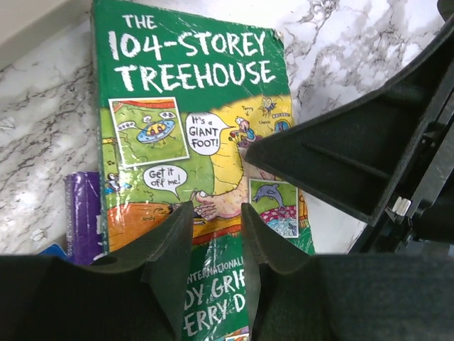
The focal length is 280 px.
| the green book at (193, 87) offset from the gripper tips along pointing direction | 7.2 centimetres |
| the purple book at (84, 238) left-right relation to gripper | left |
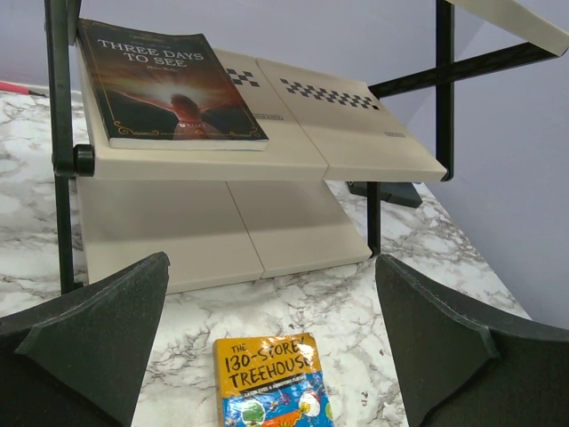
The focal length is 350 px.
| the yellow book at (269, 380) offset from the gripper tips along pointing direction | 3.6 centimetres |
| the yellow book at (269, 380) left-right relation to gripper | left |
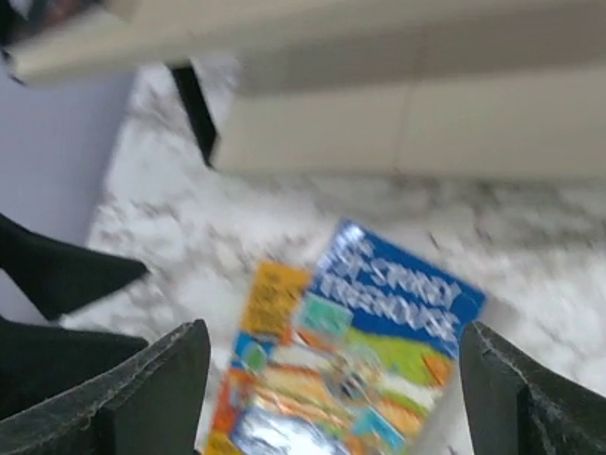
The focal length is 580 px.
| the yellow book at (277, 293) offset from the gripper tips along pointing direction | 23.2 centimetres |
| the yellow book at (277, 293) left-right relation to gripper | left |
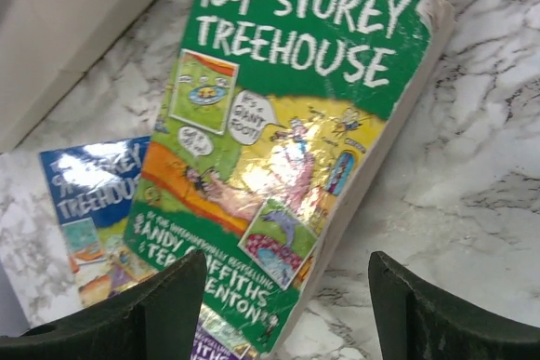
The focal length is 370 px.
| the green book at (296, 83) offset from the gripper tips along pointing direction | 8.0 centimetres |
